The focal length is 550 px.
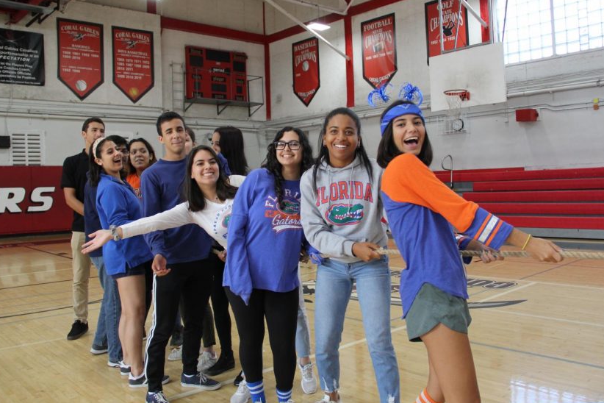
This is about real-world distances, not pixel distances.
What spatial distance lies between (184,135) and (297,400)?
1.73m

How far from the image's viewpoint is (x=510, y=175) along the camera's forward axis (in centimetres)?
1174

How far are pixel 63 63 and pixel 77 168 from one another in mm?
11304

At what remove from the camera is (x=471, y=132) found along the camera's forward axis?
44.6 ft

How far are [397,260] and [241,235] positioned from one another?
589 cm

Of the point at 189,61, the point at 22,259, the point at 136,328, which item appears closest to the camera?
the point at 136,328

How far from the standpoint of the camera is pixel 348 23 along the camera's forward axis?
53.0ft

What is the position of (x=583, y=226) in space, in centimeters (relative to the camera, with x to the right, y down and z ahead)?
(495, 43, 954)

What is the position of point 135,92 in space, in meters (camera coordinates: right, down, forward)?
(-4.77, -3.13, 15.70)

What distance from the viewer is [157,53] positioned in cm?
1607

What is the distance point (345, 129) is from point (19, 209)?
41.5 ft

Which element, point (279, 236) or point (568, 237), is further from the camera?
point (568, 237)

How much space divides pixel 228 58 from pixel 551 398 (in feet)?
52.8

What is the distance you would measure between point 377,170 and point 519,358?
190 cm

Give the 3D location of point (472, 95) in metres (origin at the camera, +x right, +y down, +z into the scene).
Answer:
(3.54, -2.20, 11.30)

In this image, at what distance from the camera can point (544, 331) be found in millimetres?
4247

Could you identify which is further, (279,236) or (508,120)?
(508,120)

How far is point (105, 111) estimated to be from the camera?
15166 millimetres

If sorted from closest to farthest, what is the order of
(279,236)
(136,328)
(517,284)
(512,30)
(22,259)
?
(279,236), (136,328), (517,284), (22,259), (512,30)

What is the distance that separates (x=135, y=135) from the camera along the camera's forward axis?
15.6m

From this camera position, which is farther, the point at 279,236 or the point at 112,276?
the point at 112,276

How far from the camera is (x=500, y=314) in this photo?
15.8 feet

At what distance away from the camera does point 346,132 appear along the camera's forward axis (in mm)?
2605
